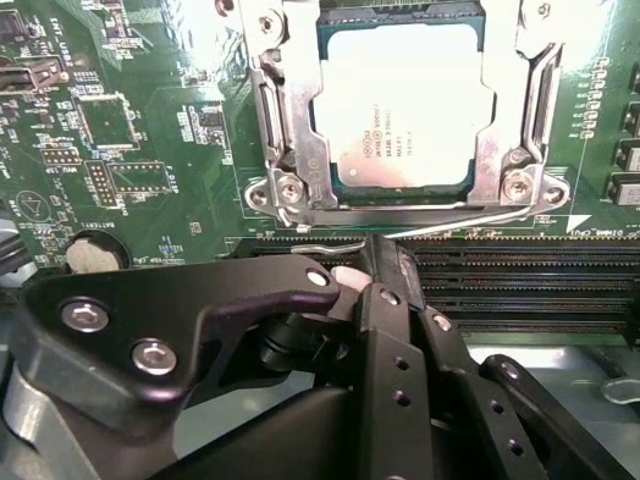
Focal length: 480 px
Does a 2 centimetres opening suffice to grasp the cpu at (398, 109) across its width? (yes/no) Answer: No.
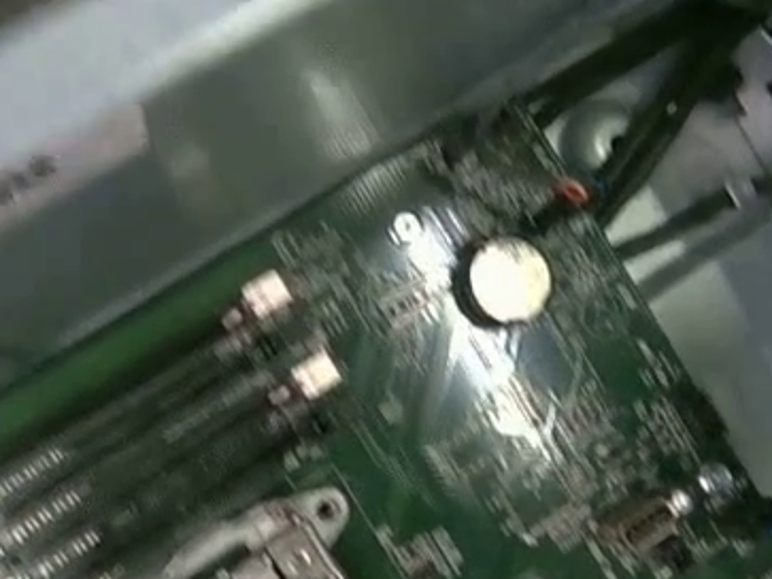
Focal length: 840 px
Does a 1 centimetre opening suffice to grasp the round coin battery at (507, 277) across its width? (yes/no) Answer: No.
